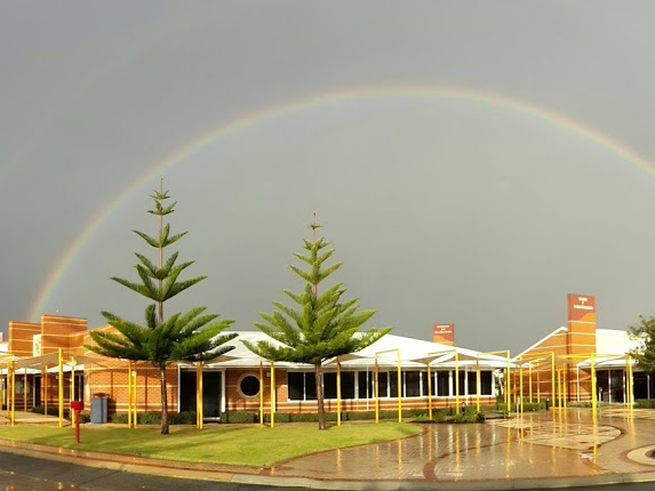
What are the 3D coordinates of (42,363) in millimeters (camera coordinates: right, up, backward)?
(-11704, -4890, -36325)

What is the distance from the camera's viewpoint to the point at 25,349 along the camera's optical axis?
176ft

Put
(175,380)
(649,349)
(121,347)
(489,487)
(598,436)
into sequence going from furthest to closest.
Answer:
(175,380) > (121,347) > (598,436) > (649,349) > (489,487)

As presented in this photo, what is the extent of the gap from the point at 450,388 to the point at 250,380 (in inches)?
444

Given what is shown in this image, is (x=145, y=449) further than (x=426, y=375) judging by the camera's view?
No

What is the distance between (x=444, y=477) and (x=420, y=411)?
931 inches

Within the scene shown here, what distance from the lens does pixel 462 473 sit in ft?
59.1

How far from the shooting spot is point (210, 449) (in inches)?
905

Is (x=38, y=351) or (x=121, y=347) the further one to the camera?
(x=38, y=351)

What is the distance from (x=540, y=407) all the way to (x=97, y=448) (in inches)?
1169

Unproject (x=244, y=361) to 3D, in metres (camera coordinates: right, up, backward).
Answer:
(-3.57, -5.01, -37.28)

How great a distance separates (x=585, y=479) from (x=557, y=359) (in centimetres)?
2062

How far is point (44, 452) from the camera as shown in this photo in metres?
25.1

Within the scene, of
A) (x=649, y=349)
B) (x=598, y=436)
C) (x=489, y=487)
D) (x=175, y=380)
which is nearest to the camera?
(x=489, y=487)

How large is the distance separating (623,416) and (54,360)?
24961mm

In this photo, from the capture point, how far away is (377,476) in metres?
17.8

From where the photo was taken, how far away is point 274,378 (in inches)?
1530

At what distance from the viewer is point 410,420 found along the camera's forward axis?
120 feet

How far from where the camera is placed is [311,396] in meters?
40.1

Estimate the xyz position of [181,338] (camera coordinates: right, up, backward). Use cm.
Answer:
(-529, -340, -3164)

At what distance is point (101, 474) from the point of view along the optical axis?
19.9 m

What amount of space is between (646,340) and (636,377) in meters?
31.8

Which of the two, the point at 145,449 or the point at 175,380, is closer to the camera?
the point at 145,449
